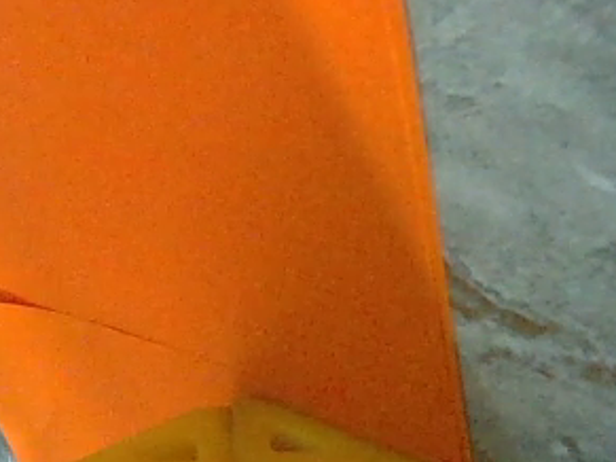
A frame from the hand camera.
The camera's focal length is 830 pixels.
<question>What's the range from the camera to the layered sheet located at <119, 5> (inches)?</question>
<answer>About 3.3in.</answer>
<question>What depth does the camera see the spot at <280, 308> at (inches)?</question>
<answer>Roughly 3.4in.</answer>
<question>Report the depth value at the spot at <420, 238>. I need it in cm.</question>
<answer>Maybe 6.8cm.</answer>
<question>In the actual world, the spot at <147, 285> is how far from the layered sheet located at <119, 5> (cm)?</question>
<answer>Around 3.5cm.</answer>
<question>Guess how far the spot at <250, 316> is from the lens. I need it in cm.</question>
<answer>The camera is 9.0cm from the spot at <250, 316>.</answer>
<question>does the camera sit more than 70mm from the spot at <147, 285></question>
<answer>Yes</answer>
